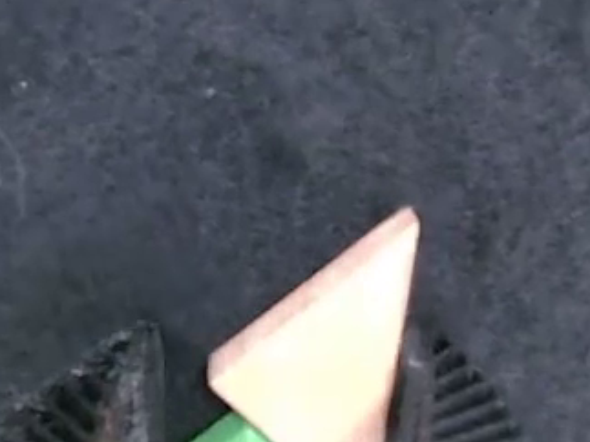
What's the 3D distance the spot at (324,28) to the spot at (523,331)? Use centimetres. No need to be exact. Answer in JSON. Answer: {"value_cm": 5}
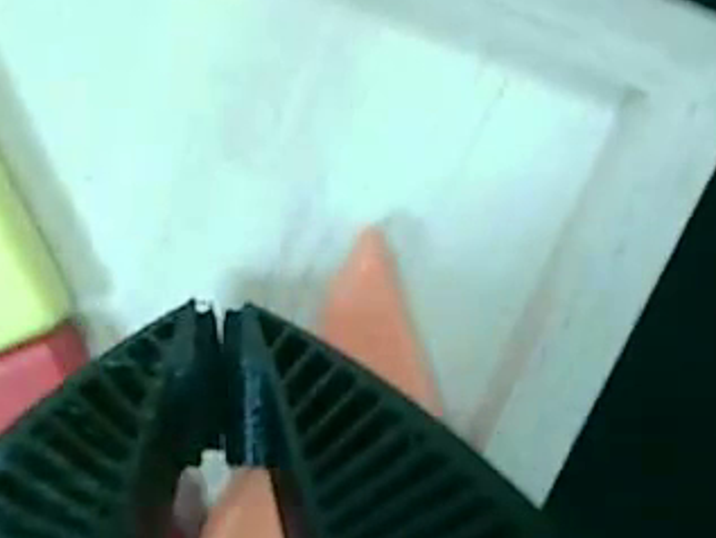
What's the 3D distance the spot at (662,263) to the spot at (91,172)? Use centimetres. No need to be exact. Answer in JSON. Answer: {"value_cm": 7}
